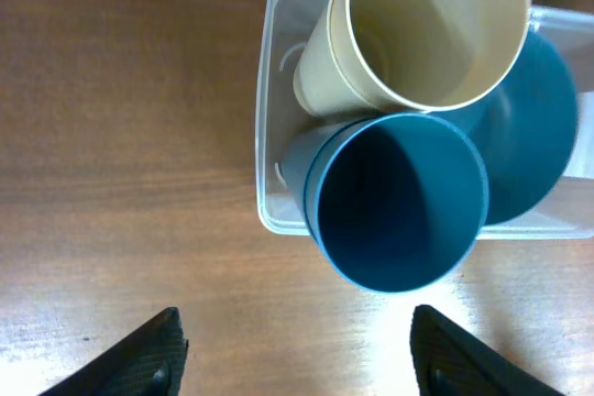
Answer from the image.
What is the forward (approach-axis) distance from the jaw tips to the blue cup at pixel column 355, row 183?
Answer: roughly 9.5 in
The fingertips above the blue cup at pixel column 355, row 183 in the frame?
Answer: no
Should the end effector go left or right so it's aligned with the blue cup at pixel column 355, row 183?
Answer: right
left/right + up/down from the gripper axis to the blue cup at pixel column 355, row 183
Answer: 2.1 in right, then 2.5 in down
